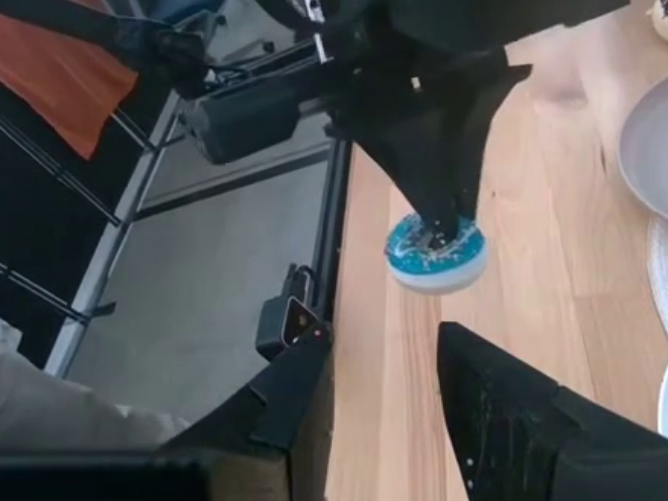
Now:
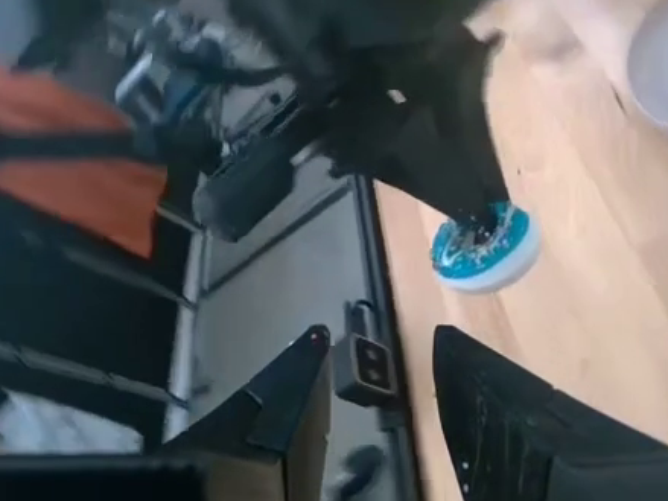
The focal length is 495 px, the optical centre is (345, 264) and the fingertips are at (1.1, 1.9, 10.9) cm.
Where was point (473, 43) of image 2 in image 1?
[505, 67]
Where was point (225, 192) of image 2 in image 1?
[225, 115]
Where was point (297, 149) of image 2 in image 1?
[306, 98]
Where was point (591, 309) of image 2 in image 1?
[519, 340]
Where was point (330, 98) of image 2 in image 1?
[356, 64]
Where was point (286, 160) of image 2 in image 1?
[295, 104]
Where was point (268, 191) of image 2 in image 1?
[274, 127]
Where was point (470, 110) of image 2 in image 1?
[475, 124]
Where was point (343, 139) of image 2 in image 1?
[348, 104]
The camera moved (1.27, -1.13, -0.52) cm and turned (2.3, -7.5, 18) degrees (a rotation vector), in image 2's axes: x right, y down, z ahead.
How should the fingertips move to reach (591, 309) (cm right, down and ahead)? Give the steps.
Same point in image 1: (519, 340)
Lens distortion: small
Without the rotation = (519, 340) rotated by (-2.3, 7.5, -18) degrees = (615, 293)
Disparity in x = 615 - 591 = 24 px
Pixels from centre = 615 - 345 = 270 px
Depth = (focal length * move right - pixels from centre * move ahead) / disparity = (495 * 1.27 - 270 * (-0.52)) / 24 = (628.65 - (-140.4)) / 24 = 769.05 / 24 = 32.0 cm
Right of the camera = (x - centre x) * depth / focal length = (591 - 345) * 32.0 / 495 = 15.9 cm
Down from the camera = (y - centre y) * depth / focal length = (309 - 264) * 32.0 / 495 = 2.9 cm
From the fingertips = (right, down, depth) - fingertips = (15.9, 2.9, 32.0) - (1.1, 1.9, 10.9) = (14.8, 1.0, 21.1) cm
Between the fingers? no
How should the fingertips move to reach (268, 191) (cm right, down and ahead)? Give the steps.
Same point in image 1: (274, 127)
Lens distortion: small
Without the rotation = (274, 127) rotated by (-2.3, 7.5, -18) degrees = (304, 168)
Disparity in x = 304 - 268 = 36 px
Pixels from centre = 304 - 345 = -41 px
Depth = (focal length * move right - pixels from centre * move ahead) / disparity = (495 * 1.27 - (-41) * (-0.52)) / 36 = (628.65 - 21.32) / 36 = 607.33 / 36 = 16.9 cm
Right of the camera = (x - centre x) * depth / focal length = (268 - 345) * 16.9 / 495 = -2.6 cm
Down from the camera = (y - centre y) * depth / focal length = (191 - 264) * 16.9 / 495 = -2.5 cm
From the fingertips = (right, down, depth) - fingertips = (-2.6, -2.5, 16.9) - (1.1, 1.9, 10.9) = (-3.7, -4.4, 6.0) cm
Between the fingers? no
